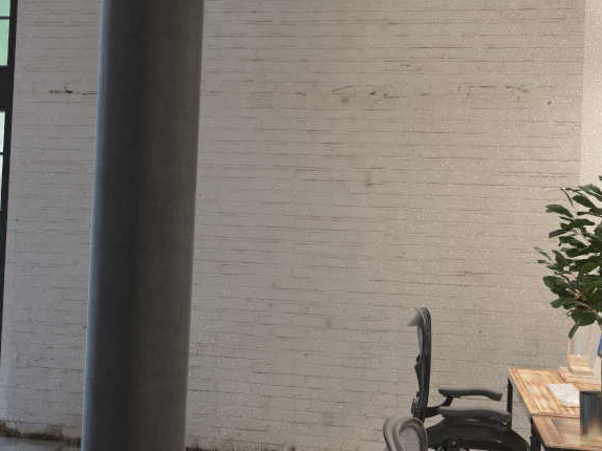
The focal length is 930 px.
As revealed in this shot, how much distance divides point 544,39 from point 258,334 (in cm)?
249

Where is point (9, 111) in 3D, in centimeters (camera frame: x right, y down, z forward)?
(-203, -80, 638)

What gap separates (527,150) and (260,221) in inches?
65.7

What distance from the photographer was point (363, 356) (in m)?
5.74

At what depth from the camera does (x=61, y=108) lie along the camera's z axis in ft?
19.9

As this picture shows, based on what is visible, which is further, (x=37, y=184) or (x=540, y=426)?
(x=37, y=184)

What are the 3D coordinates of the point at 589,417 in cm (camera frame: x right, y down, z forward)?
(101, 67, 333)

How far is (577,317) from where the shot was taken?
3.27 meters

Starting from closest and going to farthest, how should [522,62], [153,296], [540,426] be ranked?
1. [540,426]
2. [153,296]
3. [522,62]

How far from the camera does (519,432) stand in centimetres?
560

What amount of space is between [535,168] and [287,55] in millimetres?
1659

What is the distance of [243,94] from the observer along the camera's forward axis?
19.3ft

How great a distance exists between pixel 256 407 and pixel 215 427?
296 mm

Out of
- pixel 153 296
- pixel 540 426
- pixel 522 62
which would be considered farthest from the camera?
pixel 522 62

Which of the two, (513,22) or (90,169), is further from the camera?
(90,169)

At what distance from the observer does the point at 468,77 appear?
223 inches

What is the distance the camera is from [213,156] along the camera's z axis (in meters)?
5.90

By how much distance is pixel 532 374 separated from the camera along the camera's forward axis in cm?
484

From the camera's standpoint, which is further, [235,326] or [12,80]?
[12,80]

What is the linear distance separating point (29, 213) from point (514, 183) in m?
3.11

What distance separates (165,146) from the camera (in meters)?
4.52

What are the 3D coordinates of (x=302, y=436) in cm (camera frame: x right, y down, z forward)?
(1, 131, 579)

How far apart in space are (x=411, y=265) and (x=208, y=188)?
1364 millimetres
